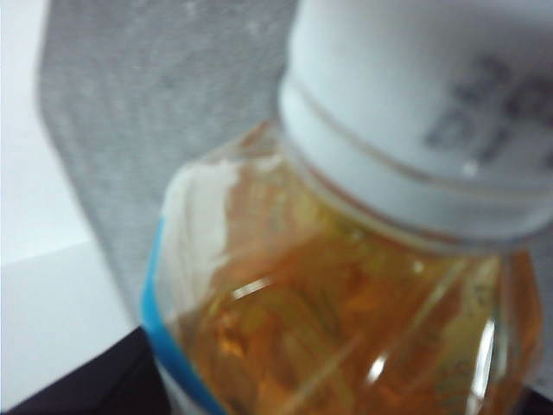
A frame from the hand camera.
Relative to the camera, pixel [485, 15] sits at a depth of 19.0 centimetres.
In this image, the depth of pixel [398, 83] is roughly 23.2 centimetres.
Comparing pixel [328, 254] and pixel [316, 341], the more distant object is pixel [328, 254].
Seen from the camera, pixel [28, 181] lies at a depth of 67.7 centimetres.
The depth of pixel [473, 163] is 22.0 centimetres.
Measured from the camera, pixel [383, 336] is 10.0 centimetres away.
The real-world distance between pixel [328, 254] and pixel [398, 83] is approximately 11.1 centimetres.
As the crow flies, pixel [485, 15] to pixel [28, 181] is 72.5 centimetres.
